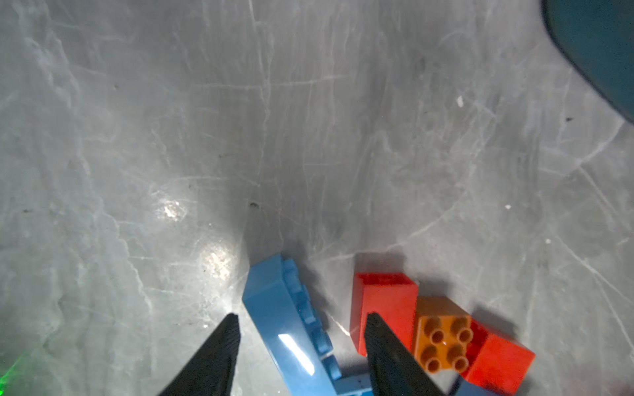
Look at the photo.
- the orange-brown brick seen at 443,334 width (real): 33 mm.
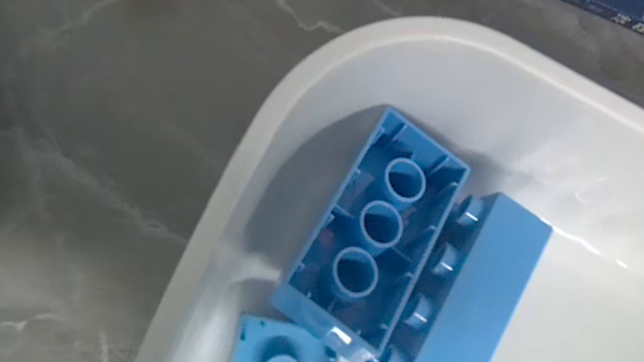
- the blue lego seen at 342,293 width (real): 31 mm.
